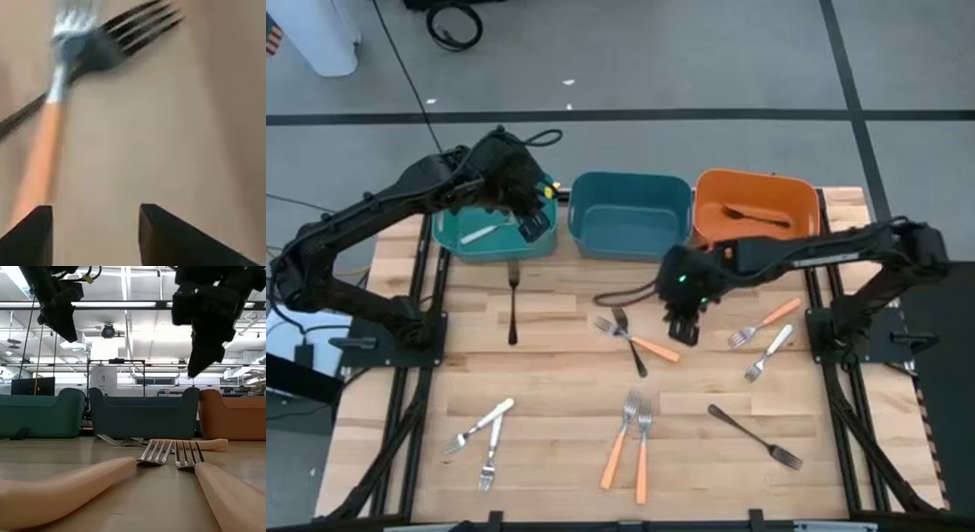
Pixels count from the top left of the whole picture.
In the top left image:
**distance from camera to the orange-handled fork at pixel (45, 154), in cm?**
22.9 cm, roughly.

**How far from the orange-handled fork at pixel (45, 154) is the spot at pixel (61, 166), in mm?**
Estimated: 12 mm.

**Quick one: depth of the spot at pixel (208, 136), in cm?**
Somewhere near 23.1 cm.

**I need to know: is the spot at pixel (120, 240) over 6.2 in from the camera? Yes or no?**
yes

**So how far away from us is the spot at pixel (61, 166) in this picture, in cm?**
22.8 cm from the camera.

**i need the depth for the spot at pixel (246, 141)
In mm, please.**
I'd estimate 230 mm.

